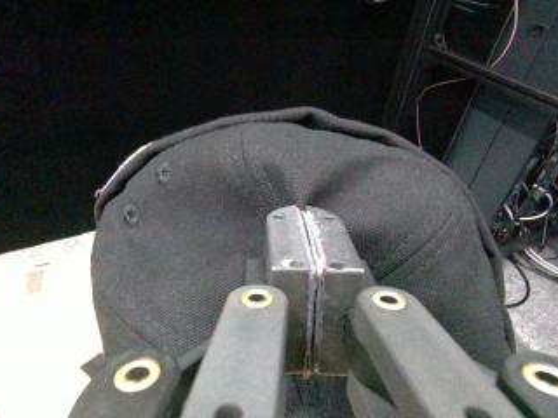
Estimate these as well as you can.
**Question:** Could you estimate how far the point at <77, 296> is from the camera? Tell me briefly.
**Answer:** The range from the camera to the point at <77, 296> is 18.9 in.

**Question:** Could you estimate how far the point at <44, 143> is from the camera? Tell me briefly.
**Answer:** The range from the camera to the point at <44, 143> is 37.7 in.

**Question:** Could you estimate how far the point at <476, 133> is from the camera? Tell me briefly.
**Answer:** The range from the camera to the point at <476, 133> is 51.4 in.

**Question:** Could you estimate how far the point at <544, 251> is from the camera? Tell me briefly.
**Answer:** The range from the camera to the point at <544, 251> is 64.6 in.

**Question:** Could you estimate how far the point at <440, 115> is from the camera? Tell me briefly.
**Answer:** The range from the camera to the point at <440, 115> is 54.3 in.

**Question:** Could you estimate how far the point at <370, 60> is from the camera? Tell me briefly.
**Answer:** The range from the camera to the point at <370, 60> is 51.5 in.

